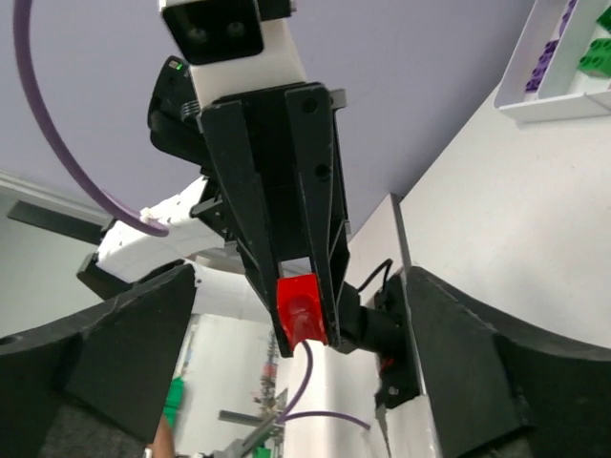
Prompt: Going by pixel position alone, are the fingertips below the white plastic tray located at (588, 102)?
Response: Yep.

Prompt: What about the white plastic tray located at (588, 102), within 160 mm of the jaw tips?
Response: Nope.

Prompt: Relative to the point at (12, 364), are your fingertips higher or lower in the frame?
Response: Higher.

